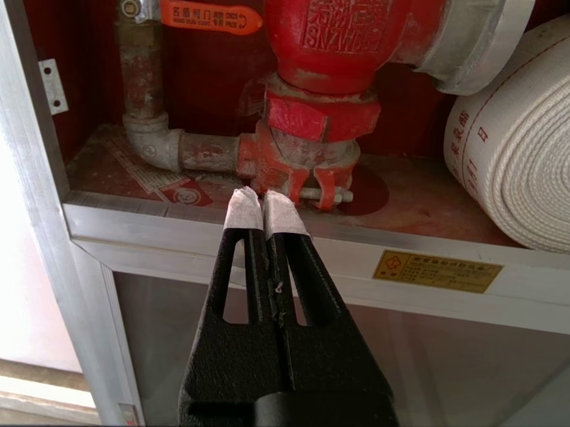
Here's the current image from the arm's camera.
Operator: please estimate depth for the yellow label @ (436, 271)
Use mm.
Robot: approx. 319 millimetres
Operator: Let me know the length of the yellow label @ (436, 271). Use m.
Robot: approx. 0.092 metres
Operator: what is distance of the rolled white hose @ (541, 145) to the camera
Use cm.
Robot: approx. 28.3 centimetres
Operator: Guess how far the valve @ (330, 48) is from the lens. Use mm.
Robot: approx. 261 millimetres
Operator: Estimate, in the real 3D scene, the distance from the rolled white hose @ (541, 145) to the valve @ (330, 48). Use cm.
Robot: approx. 17.0 centimetres
